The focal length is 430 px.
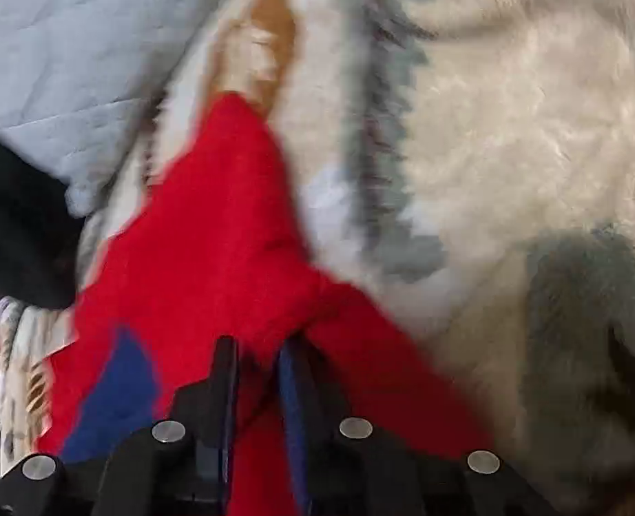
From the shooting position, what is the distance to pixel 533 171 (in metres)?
0.10

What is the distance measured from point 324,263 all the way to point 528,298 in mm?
79

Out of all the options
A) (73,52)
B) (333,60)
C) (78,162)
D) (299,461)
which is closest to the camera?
(299,461)

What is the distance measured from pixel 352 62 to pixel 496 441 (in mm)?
151

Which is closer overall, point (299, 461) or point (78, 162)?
point (299, 461)

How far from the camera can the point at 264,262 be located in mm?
149

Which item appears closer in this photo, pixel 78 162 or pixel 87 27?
pixel 87 27

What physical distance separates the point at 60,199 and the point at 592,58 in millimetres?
491

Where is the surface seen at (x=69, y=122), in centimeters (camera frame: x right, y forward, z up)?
(-22.0, 32.0, 12.2)

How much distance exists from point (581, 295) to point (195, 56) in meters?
0.32

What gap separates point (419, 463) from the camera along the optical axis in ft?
0.25

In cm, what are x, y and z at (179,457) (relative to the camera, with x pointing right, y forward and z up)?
(-2.6, 7.4, -4.0)

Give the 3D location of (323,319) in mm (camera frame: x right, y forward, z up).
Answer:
(2, 121, -17)

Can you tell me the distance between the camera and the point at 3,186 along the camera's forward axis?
0.36 m

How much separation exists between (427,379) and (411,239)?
4.3cm

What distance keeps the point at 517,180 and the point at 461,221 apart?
0.02 metres

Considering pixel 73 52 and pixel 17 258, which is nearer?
pixel 73 52

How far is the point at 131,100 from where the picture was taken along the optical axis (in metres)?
0.33

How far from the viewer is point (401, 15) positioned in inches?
5.71

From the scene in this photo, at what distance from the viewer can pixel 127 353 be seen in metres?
0.23

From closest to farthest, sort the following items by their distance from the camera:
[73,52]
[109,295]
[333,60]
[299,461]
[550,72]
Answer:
[299,461], [550,72], [333,60], [109,295], [73,52]

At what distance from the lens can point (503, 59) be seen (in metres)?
0.11

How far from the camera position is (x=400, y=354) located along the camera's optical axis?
112mm
